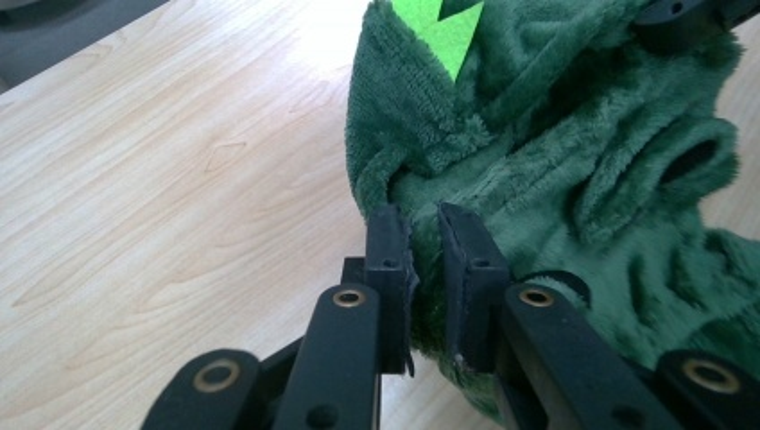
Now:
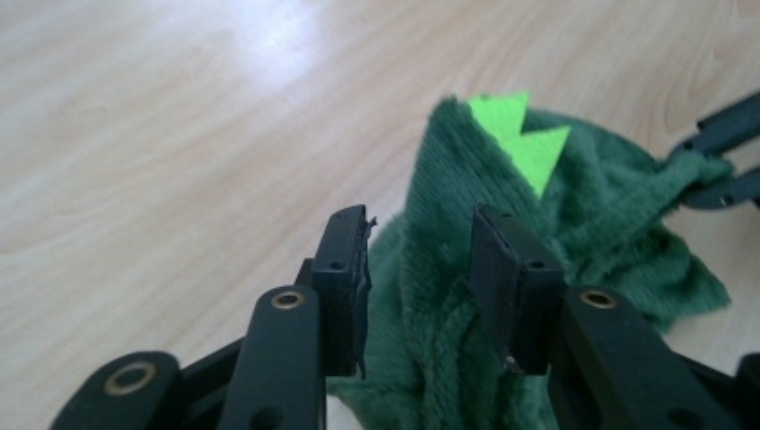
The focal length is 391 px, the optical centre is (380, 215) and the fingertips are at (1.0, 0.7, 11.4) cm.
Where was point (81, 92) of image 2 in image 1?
[223, 126]
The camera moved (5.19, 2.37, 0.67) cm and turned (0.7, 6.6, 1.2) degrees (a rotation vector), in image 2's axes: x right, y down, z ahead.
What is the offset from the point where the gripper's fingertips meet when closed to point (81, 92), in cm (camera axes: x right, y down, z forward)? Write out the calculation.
Same point in image 1: (223, 126)
Lens distortion: small
Corrected for the turn = (223, 126) rotated by (-0.7, -6.6, -1.2) degrees = (167, 130)
Parallax in x = 167 - 81 = 86 px
Pixels from centre = 167 - 380 = -213 px
Depth = (focal length * move right - pixels from centre * move ahead) / parallax = (391 * 5.19 - (-213) * 0.67) / 86 = (2029.29 - (-142.71)) / 86 = 2172 / 86 = 25.3 cm
Right of the camera ~ -19.6 cm
Down from the camera ~ -8.1 cm
From the fingertips = (right, down, depth) - fingertips = (-19.6, -8.1, 25.3) - (1.0, 0.7, 11.4) = (-20.6, -8.8, 13.9) cm
Would closing now pinch that exact spot? no
